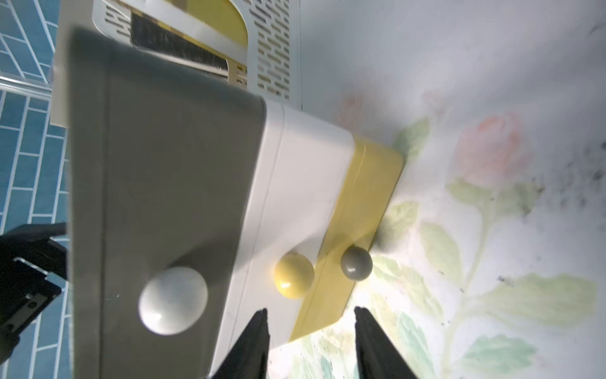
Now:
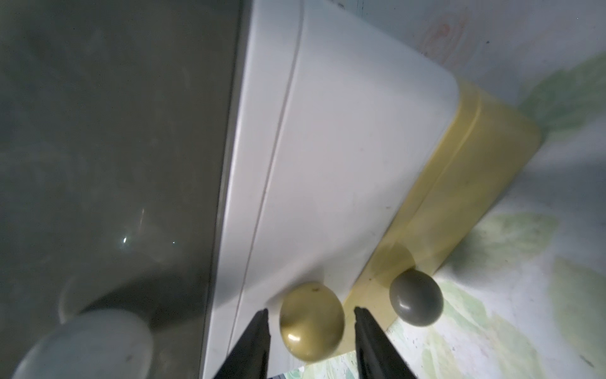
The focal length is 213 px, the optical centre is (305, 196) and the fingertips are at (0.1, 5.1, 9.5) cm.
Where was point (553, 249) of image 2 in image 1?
[419, 218]
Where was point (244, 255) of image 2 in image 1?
[255, 230]
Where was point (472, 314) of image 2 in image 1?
[392, 270]
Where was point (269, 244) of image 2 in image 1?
[269, 222]
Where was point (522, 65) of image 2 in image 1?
[391, 123]
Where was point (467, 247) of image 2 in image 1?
[382, 229]
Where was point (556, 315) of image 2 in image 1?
[426, 253]
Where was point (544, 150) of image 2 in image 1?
[407, 166]
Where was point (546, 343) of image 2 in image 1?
[426, 271]
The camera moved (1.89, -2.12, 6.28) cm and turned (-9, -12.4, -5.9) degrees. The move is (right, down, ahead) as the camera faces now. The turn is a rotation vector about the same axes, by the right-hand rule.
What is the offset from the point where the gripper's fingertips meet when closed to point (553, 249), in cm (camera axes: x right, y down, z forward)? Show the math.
Same point in image 1: (419, 218)
Lens distortion: small
Corrected for the turn = (419, 218) rotated by (9, 12.4, 5.9) degrees = (484, 201)
Disparity in x = 484 - 553 = -69 px
Pixels from centre = 484 - 305 = 179 px
Depth = (focal length × move right - pixels from centre × move ahead) / disparity = (213 × 1.89 - 179 × 6.28) / (-69) = (402.57 - 1124.12) / (-69) = -721.55 / (-69) = 10.5 cm
Right of the camera ≈ 12.2 cm
Down from the camera ≈ 2.4 cm
Offset = (right, down, depth) - fingertips = (12.2, 2.4, 10.5) - (0.1, 5.1, 9.5) = (12.1, -2.7, 1.0) cm
Would the fingertips close on that exact spot? no
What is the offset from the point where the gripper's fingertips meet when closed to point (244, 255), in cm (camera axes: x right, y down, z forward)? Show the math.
Same point in image 1: (255, 230)
Lens distortion: small
Corrected for the turn = (255, 230) rotated by (9, 12.4, 5.9) degrees = (301, 193)
Disparity in y = 193 - 255 = -62 px
Pixels from centre = 193 - 196 = -3 px
Depth = (focal length × move down - pixels from centre × move ahead) / disparity = (213 × (-2.12) - (-3) × 6.28) / (-62) = (-451.56 - (-18.84)) / (-62) = -432.72 / (-62) = 7.0 cm
Right of the camera = (x - centre x) × depth / focal length = (244 - 305) × 7.0 / 213 = -2.0 cm
Down from the camera = (y - centre y) × depth / focal length = (255 - 196) × 7.0 / 213 = 1.9 cm
Offset = (right, down, depth) - fingertips = (-2.0, 1.9, 7.0) - (0.1, 5.1, 9.5) = (-2.1, -3.2, -2.5) cm
Would the fingertips close on that exact spot? no
